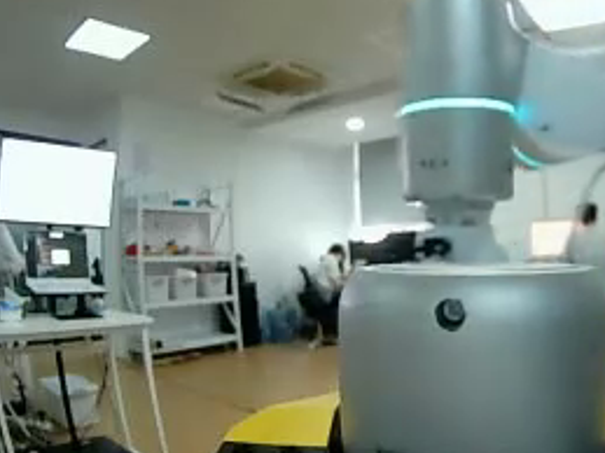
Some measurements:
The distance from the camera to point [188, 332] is 5.08 m.
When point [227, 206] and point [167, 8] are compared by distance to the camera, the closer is point [167, 8].
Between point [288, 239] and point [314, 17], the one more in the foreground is point [314, 17].
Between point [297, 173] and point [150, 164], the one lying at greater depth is point [297, 173].
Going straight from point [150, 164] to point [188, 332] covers 1.73 m.
